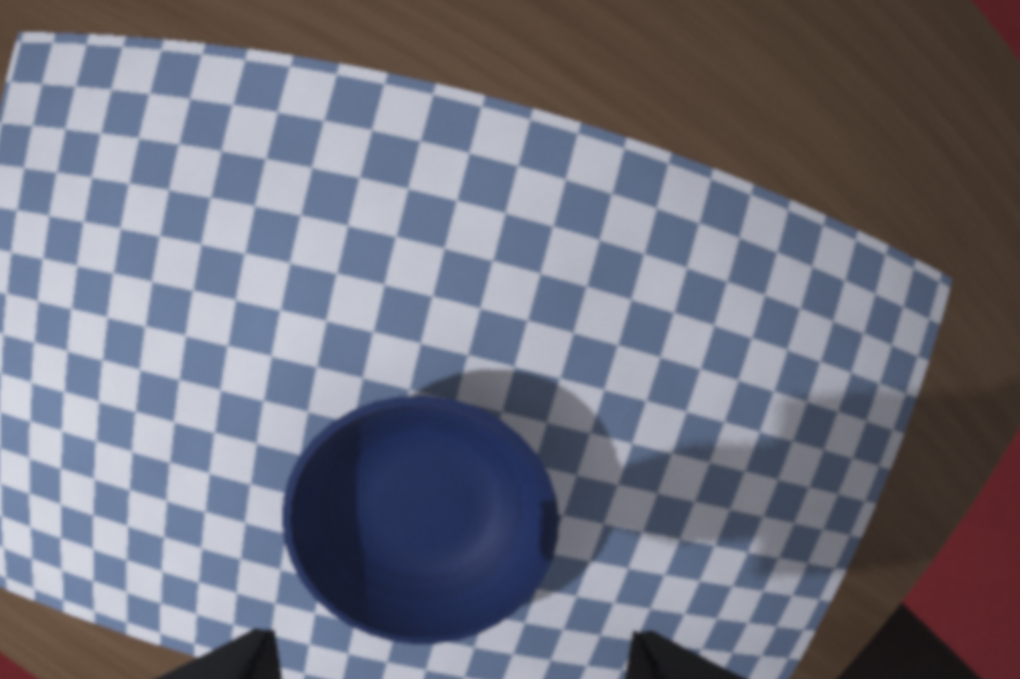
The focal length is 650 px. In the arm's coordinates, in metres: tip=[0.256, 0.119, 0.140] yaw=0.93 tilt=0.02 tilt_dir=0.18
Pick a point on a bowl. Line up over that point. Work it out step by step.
Bowl: pixel (420, 519)
Going straight down, the gripper lands at: (450, 501)
Offset right in the picture ≈ -0.011 m
Offset up in the picture ≈ -0.008 m
Picture right, in the arm's axes = (cos(yaw), sin(yaw)) = (cos(0.93), sin(0.93)) = (0.598, 0.802)
Picture up, in the arm's axes = (-sin(yaw), cos(yaw)) = (-0.802, 0.598)
Move = offset right × picture right + offset up × picture up = -0.011 × (0.598, 0.802) + (-0.008) × (-0.802, 0.598) = (0.000, -0.014) m
New position = tip + move = (0.256, 0.119) + (0.000, -0.014) = (0.256, 0.105) m
Distance to move = √(0.000² + (-0.014)²) = 0.014 m
Lined up before moving (within 0.02 m)? 0.014 < 0.02, so yes
